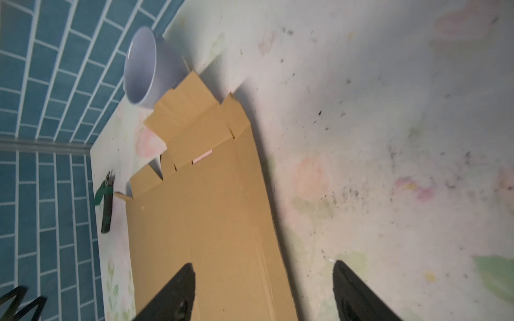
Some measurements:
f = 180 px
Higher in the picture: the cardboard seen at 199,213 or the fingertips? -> The cardboard seen at 199,213.
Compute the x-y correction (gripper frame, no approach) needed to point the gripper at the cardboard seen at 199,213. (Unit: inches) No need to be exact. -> 4 in left, 5 in down.
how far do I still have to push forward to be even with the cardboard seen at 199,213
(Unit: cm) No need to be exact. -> 19 cm.
